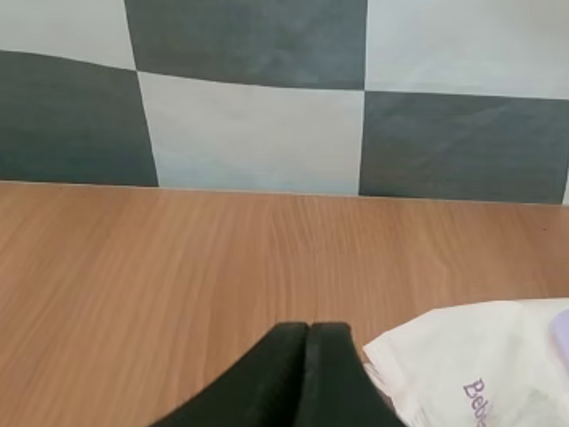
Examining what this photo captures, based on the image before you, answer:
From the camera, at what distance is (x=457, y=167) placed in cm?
44.3

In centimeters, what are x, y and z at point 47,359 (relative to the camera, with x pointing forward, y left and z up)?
(32.4, 11.5, -7.2)

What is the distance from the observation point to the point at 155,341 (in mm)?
332

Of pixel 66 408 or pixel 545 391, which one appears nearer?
pixel 545 391

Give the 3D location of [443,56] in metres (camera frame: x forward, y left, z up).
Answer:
(0.416, -0.109, 0.107)

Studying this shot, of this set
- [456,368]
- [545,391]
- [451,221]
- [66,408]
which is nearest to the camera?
[545,391]

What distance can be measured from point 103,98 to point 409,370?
0.30m

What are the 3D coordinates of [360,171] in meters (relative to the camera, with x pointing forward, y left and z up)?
(0.450, -0.056, 0.030)

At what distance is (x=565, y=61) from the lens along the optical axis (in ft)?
1.35

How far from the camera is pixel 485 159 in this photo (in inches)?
17.30

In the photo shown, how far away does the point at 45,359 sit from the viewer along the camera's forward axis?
1.062ft

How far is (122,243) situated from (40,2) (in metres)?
0.16

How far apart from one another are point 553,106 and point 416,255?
0.15 m

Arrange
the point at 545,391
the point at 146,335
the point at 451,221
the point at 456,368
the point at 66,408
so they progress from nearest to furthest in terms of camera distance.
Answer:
the point at 545,391 < the point at 456,368 < the point at 66,408 < the point at 146,335 < the point at 451,221

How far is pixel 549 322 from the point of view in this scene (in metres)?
0.23

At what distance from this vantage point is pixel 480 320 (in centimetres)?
25.9

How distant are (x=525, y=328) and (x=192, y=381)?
0.523ft

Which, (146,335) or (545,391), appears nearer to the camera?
(545,391)

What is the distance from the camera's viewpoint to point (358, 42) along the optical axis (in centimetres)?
41.5

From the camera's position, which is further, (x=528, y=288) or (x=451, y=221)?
(x=451, y=221)

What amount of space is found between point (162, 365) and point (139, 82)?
0.21m

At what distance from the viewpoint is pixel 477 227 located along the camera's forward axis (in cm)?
42.1

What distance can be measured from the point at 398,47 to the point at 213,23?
122 millimetres
